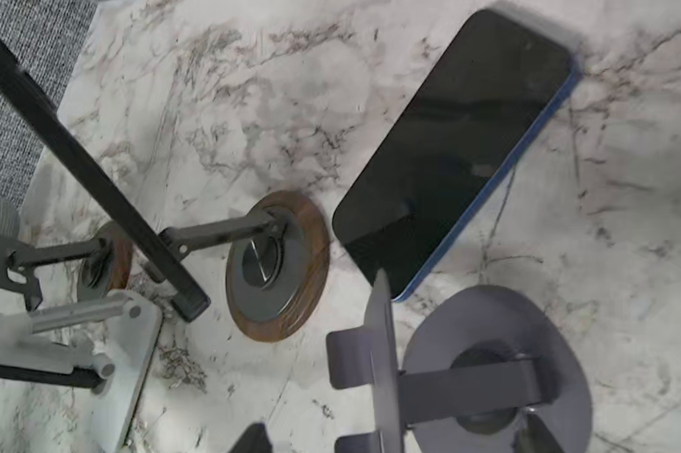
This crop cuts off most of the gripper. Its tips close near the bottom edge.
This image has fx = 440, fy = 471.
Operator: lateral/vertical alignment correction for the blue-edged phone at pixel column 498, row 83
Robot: Right 6.4 cm; up 3.5 cm.
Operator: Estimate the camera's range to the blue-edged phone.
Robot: Approximately 22.3 cm.
